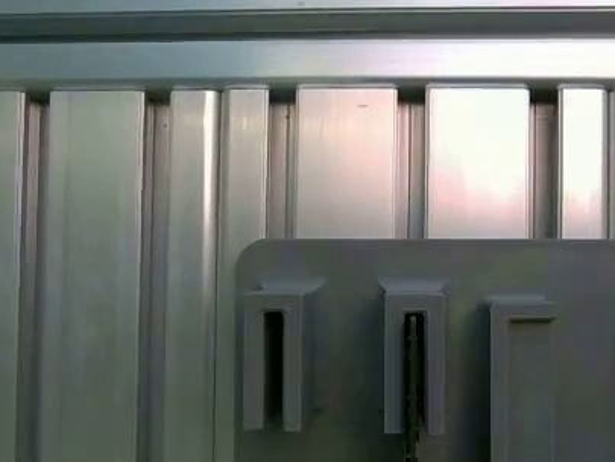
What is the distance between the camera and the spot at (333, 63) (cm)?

18.4 centimetres

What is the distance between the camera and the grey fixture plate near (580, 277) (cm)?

16.6 centimetres

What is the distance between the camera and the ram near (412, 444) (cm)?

15.5 centimetres

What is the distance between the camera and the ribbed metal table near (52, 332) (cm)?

19.3 centimetres

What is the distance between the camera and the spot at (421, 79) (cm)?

18.1 centimetres

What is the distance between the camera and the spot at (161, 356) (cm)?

18.9 centimetres

